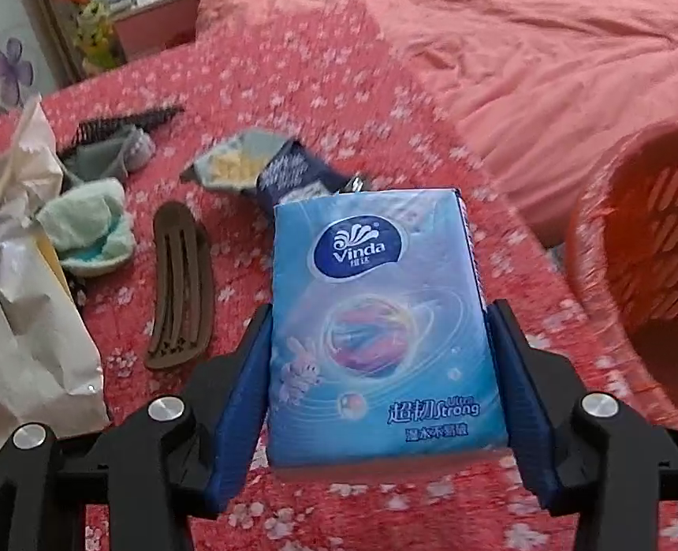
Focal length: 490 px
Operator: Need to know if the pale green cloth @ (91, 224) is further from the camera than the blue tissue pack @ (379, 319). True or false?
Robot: true
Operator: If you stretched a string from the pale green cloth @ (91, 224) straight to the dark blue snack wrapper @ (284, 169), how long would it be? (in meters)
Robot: around 0.122 meters
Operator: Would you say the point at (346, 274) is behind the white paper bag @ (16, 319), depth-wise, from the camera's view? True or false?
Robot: false
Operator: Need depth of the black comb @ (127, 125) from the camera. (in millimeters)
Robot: around 330 millimeters
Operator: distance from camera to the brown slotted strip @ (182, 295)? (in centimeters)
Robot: around 22.7 centimeters
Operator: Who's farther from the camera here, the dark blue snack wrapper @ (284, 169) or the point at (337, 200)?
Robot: the dark blue snack wrapper @ (284, 169)
